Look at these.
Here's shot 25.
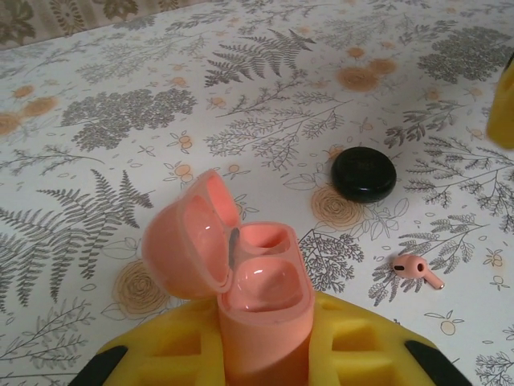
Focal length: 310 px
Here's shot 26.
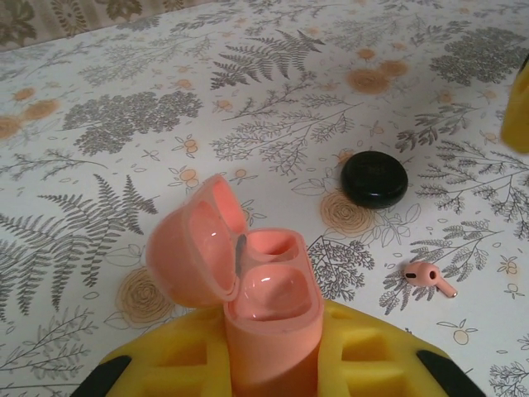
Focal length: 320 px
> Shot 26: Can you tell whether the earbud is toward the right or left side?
right
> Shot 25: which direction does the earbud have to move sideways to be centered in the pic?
left
